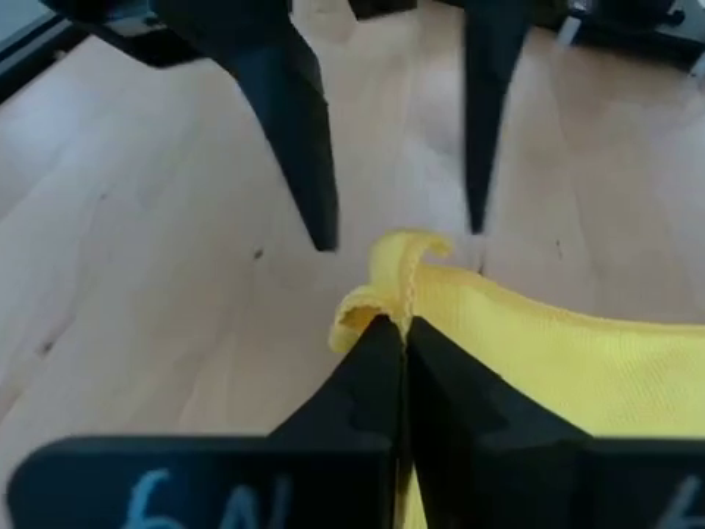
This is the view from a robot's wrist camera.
Point (x=273, y=22) has a depth from the camera of twelve centimetres.
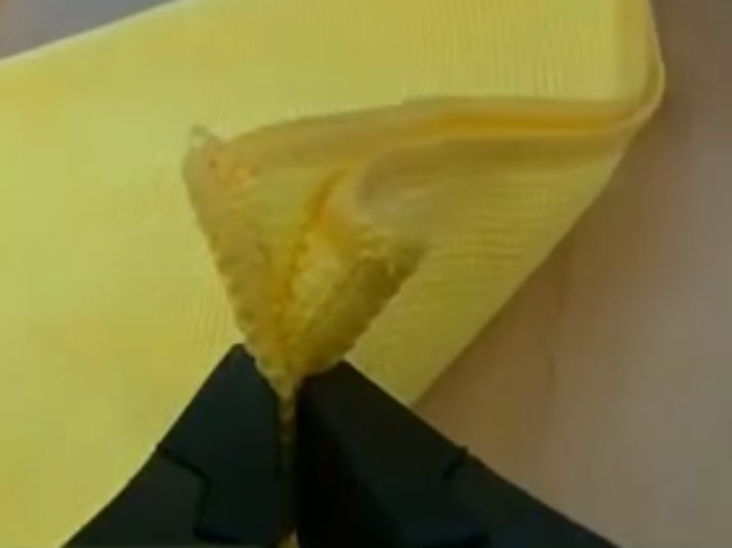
Point (x=358, y=452) has a depth from the camera of eight centimetres.
